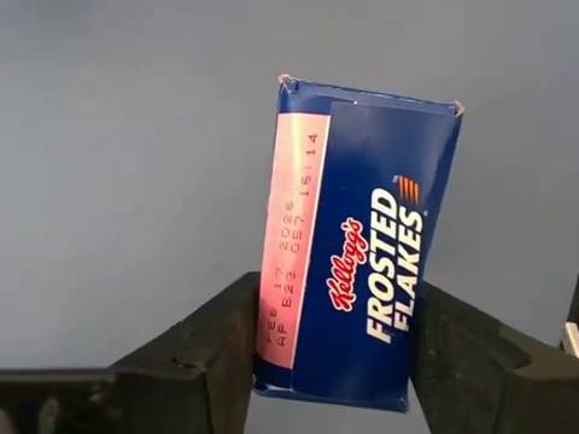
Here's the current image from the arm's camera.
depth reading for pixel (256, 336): 0.09 m
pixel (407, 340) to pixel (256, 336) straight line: 0.03 m
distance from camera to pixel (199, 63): 0.20 m
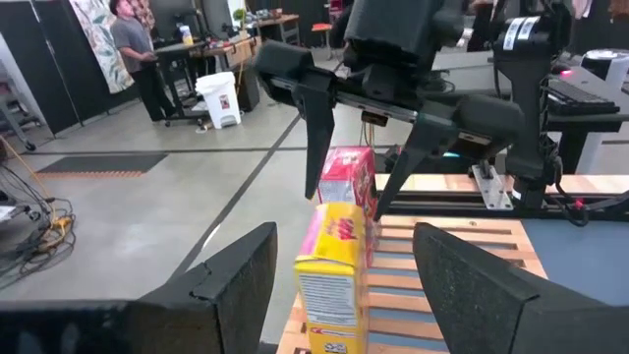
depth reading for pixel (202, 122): 4.22 m
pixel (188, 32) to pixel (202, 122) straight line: 1.14 m
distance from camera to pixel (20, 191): 3.01 m
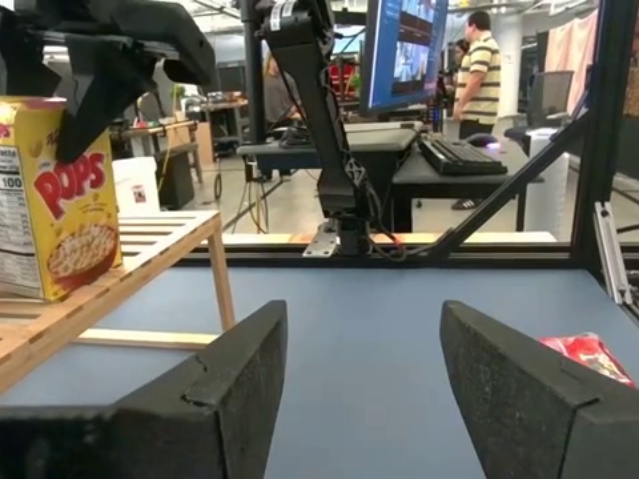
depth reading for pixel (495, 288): 0.62 m
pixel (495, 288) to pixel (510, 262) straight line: 0.08 m
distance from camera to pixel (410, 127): 1.41 m
